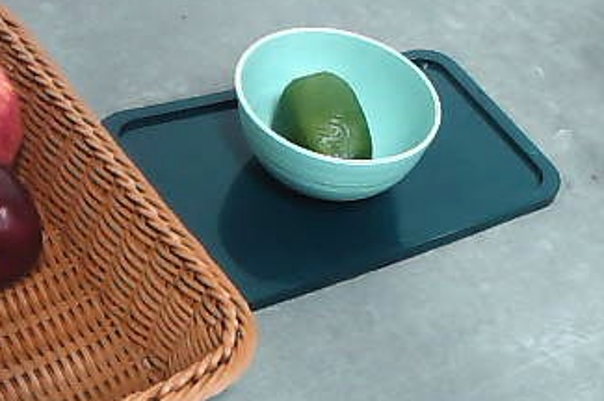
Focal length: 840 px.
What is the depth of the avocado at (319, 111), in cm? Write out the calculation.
Physical size ≈ 5.7 cm
Edge pixels: (278, 98), (367, 127)
Size in pixels = √((367 − 278)² + (127 − 98)²) = 94 px
Distance = focal length × physical size ÷ size in pixels = 840 × 5.7 ÷ 94 = 50.9 cm
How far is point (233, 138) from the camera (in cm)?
52.2
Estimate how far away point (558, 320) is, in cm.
49.0
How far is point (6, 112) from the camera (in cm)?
41.2
